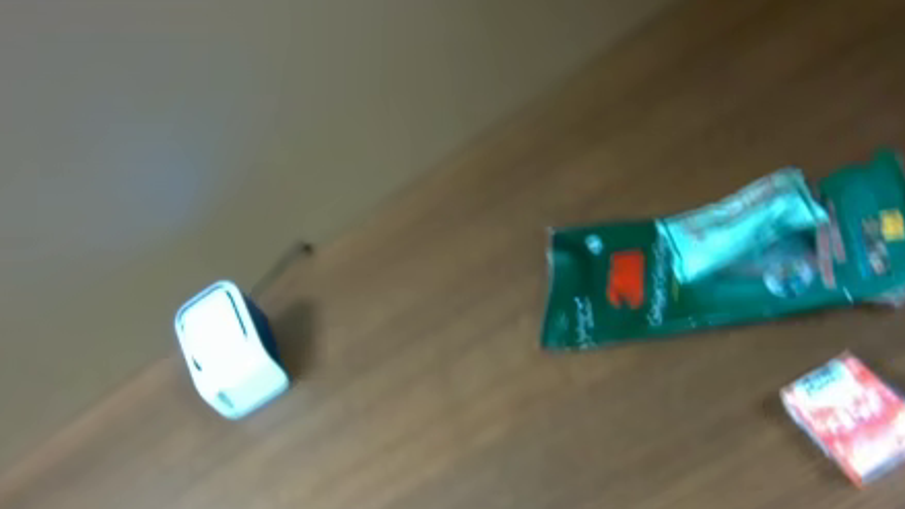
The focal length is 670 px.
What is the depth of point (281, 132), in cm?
74.9
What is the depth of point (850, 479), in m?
0.441
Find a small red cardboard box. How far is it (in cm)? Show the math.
Location: (856, 417)
Edges: (822, 451), (888, 385)
Span in pixels = √((888 − 822)² + (451 − 385)²) = 93 px
Physical span ≈ 6.0 cm
Distance = focal length × physical span ÷ span in pixels = 670 × 6.0 ÷ 93 = 43.2 cm
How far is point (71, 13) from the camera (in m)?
0.604
